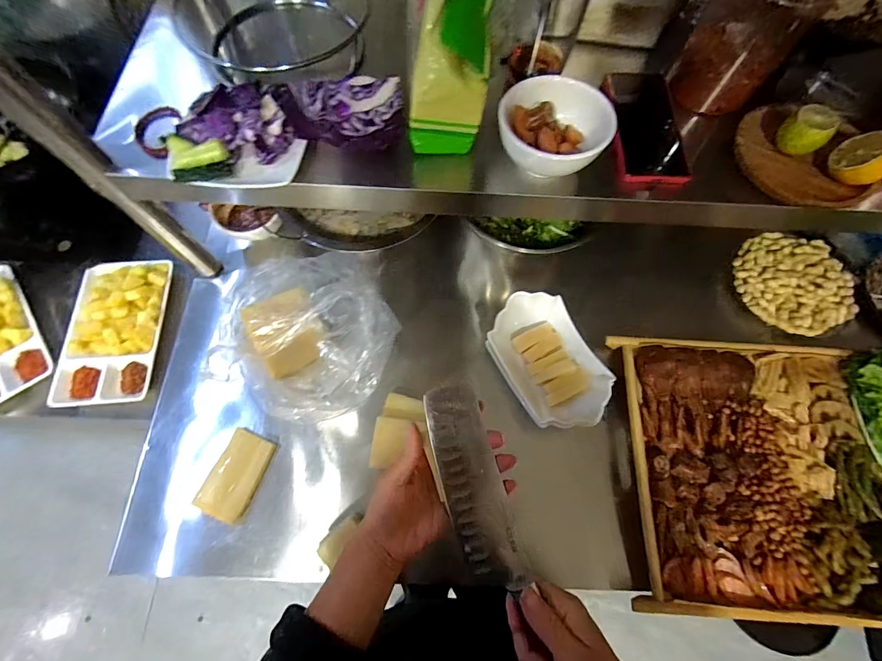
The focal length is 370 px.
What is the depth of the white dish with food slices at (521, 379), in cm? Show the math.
Edges: (510, 295), (597, 424)
Actual size ≈ 21.1 cm
Size in pixels = √((597 − 510)² + (424 − 295)²) = 156 px
Depth = focal length × actual size ÷ size in pixels = 370 × 21.1 ÷ 156 = 50.0 cm
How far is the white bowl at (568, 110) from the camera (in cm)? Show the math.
Edges: (497, 124), (617, 124)
Actual size ≈ 12.5 cm
Size in pixels = 617 − 497 = 120 px
Depth = focal length × actual size ÷ size in pixels = 370 × 12.5 ÷ 120 = 38.5 cm
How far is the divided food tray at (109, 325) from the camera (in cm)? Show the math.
Edges: (128, 262), (95, 404)
Actual size ≈ 23.0 cm
Size in pixels = √((128 − 95)² + (404 − 262)²) = 146 px
Depth = focal length × actual size ÷ size in pixels = 370 × 23.0 ÷ 146 = 58.3 cm
